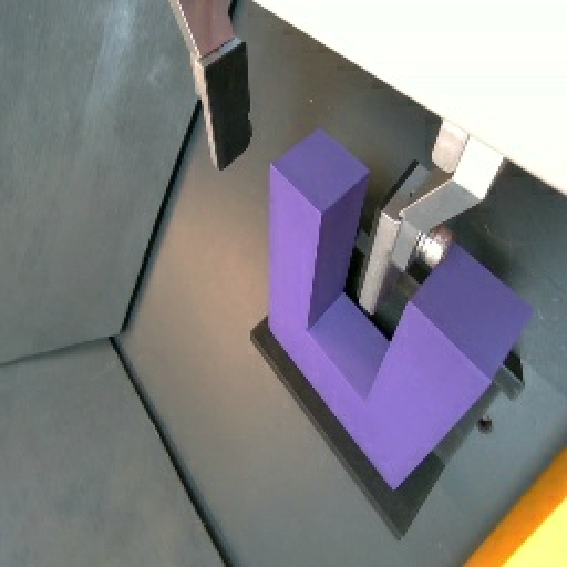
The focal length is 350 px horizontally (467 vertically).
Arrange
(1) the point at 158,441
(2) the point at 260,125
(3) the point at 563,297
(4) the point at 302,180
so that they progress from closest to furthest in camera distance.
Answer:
(4) the point at 302,180 < (3) the point at 563,297 < (2) the point at 260,125 < (1) the point at 158,441

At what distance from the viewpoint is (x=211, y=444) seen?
298 millimetres

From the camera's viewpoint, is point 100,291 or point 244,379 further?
point 100,291

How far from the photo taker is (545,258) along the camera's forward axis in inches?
6.65

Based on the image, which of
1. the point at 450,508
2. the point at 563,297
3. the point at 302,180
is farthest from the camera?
the point at 450,508

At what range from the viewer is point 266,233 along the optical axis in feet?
0.86

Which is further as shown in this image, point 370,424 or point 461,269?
point 370,424

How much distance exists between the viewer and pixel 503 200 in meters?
0.18

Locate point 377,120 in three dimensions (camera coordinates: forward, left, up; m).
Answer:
(0.214, -0.063, 0.076)

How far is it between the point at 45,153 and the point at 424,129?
30.3cm

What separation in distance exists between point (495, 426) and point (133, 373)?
321mm

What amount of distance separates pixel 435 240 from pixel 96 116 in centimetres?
28.3

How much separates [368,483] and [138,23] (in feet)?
0.97

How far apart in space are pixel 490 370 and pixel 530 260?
0.10 metres

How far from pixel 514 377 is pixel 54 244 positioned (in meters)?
0.36

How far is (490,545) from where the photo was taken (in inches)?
6.82

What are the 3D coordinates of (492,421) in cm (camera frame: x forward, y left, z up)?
(18.2, -11.5, -5.6)

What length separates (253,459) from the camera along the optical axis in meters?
0.27

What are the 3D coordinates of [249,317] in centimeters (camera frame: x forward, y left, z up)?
(27.3, 2.2, -2.1)

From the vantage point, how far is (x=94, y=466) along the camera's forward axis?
12.49 inches

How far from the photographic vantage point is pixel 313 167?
0.14m

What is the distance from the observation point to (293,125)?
248 millimetres

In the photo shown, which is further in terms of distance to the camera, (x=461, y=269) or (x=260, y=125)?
(x=260, y=125)
